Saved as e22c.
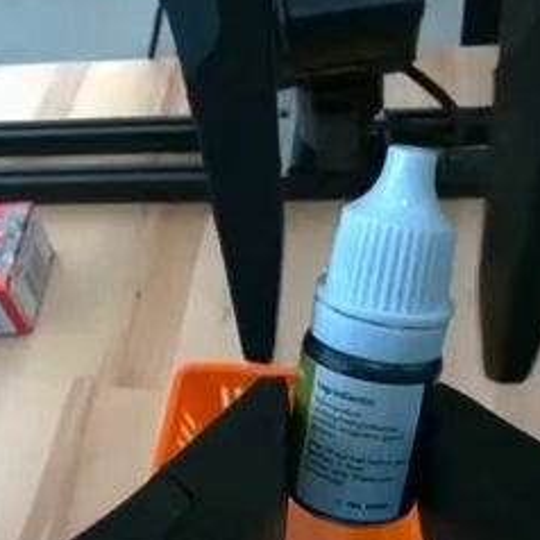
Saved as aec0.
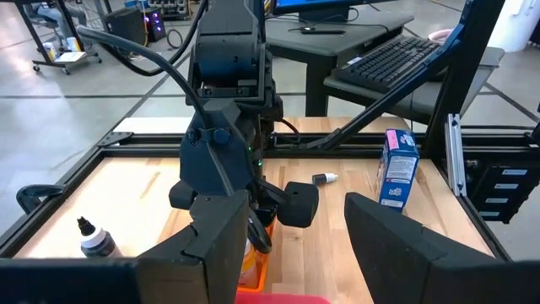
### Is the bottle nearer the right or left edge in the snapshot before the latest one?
Right.

